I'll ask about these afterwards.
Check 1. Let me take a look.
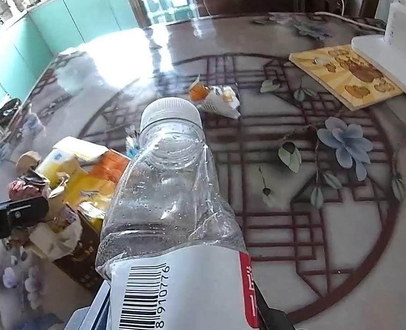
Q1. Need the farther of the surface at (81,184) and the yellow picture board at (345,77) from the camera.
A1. The yellow picture board at (345,77).

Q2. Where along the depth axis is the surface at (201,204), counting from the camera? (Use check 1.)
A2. ~11.0 cm.

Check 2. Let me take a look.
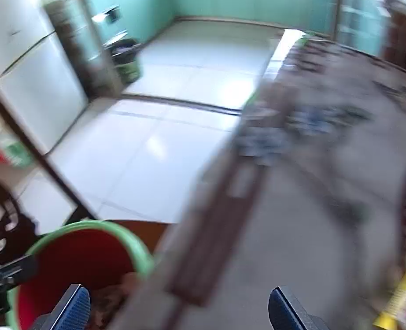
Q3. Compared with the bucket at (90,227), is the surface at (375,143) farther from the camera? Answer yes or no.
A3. No.

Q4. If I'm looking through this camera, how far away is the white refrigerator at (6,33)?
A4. ~99.0 cm.

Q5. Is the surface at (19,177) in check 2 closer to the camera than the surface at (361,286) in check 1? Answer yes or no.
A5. No.

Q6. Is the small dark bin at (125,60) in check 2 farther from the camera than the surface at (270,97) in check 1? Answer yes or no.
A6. Yes.

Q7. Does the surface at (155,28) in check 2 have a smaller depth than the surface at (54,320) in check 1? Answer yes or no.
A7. No.

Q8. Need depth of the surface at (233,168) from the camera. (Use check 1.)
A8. ~29.6 cm.

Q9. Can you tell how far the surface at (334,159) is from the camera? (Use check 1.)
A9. ~28.3 cm.

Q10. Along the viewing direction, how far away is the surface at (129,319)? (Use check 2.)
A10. ~22.2 cm.

